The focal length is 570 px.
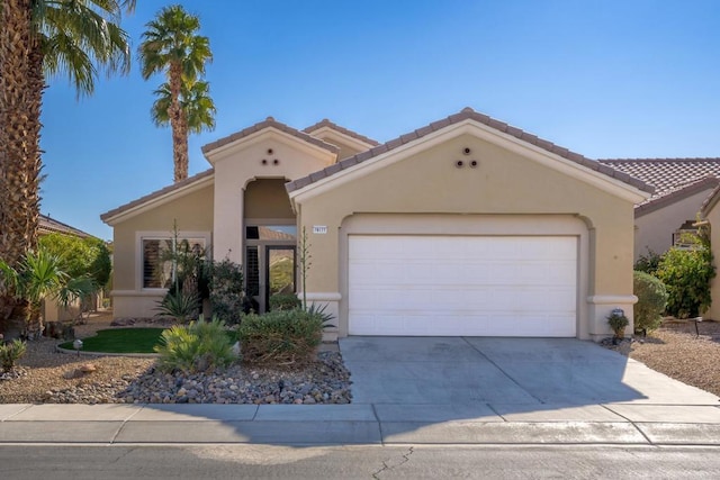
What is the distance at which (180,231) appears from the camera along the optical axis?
17000 millimetres

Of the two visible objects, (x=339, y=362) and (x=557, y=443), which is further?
(x=339, y=362)

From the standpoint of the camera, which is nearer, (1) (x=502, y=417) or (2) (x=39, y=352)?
(1) (x=502, y=417)

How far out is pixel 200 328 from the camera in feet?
30.8

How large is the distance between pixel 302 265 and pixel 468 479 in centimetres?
698

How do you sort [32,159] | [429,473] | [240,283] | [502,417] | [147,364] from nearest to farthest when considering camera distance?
[429,473]
[502,417]
[147,364]
[32,159]
[240,283]

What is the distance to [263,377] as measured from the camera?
28.8 feet

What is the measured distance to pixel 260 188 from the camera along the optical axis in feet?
55.6

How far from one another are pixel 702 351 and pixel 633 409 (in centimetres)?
476

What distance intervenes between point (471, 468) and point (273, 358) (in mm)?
4350

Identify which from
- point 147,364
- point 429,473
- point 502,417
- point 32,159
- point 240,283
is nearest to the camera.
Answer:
point 429,473

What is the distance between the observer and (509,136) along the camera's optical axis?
12.0m

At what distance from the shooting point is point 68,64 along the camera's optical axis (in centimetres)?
1303

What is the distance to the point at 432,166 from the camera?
1212cm

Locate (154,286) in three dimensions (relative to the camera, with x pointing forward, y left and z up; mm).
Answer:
(17062, 6107, -1372)

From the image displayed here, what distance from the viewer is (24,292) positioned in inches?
432

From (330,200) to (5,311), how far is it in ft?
22.1

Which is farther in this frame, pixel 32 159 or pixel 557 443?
pixel 32 159

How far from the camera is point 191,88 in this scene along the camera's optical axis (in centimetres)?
2442

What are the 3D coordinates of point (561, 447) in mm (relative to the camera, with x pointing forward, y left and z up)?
(6266, -2206, -2273)

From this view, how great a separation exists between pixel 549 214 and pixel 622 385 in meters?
4.46

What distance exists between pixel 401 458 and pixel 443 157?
7530mm

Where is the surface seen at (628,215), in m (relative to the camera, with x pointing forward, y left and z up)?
(12.22, -5.72, 0.53)
